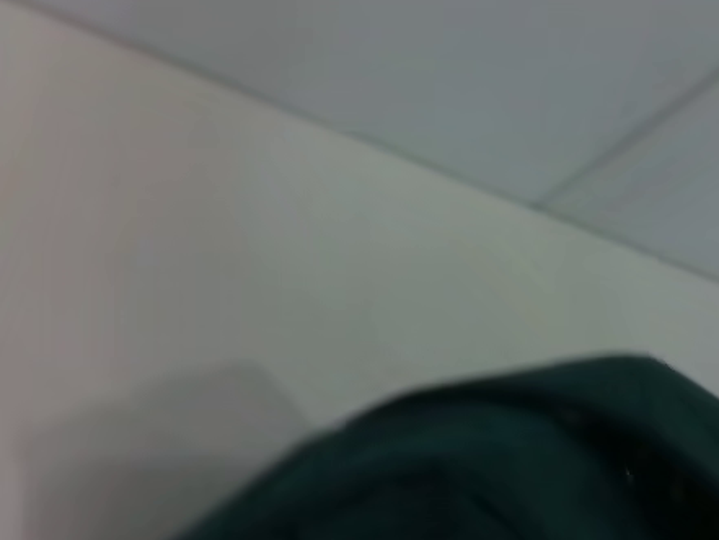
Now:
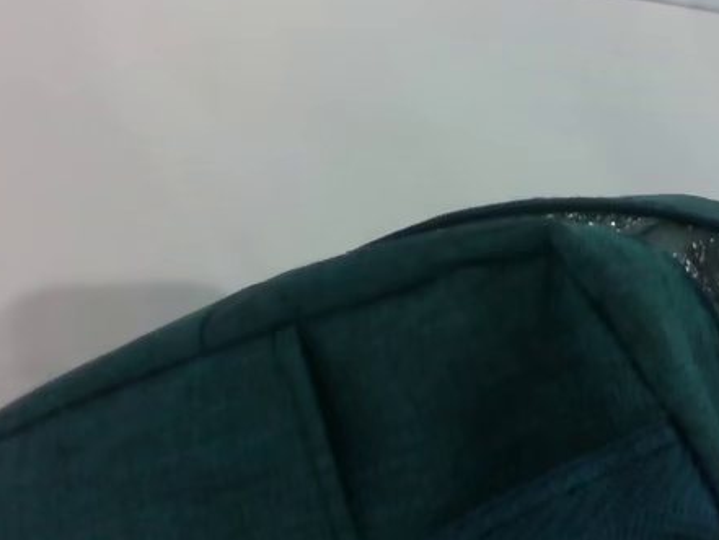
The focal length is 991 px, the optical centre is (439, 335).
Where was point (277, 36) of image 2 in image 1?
[576, 293]
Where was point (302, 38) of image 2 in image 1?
[592, 298]
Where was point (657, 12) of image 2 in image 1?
out of view
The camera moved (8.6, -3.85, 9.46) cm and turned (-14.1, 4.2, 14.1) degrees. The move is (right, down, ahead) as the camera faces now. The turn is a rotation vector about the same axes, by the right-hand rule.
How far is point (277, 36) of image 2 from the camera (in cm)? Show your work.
In image 1: (576, 293)
Lens distortion: small
Without the rotation = (576, 293) rotated by (14.1, -4.2, -14.1) degrees = (462, 20)
Shift in x = 462 - 277 = 185 px
Pixels from centre = 462 - 439 = 23 px
Depth = (focal length * move right - pixels from centre * move ahead) / shift = (991 * 8.6 - 23 * 9.46) / 185 = (8522.6 - 217.58) / 185 = 8305.02 / 185 = 44.9 cm
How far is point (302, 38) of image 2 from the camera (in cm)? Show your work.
In image 1: (592, 298)
Lens distortion: small
Without the rotation = (592, 298) rotated by (14.1, -4.2, -14.1) degrees = (479, 21)
Shift in x = 479 - 302 = 177 px
Pixels from centre = 479 - 439 = 40 px
Depth = (focal length * move right - pixels from centre * move ahead) / shift = (991 * 8.6 - 40 * 9.46) / 177 = (8522.6 - 378.4) / 177 = 8144.2 / 177 = 46.0 cm
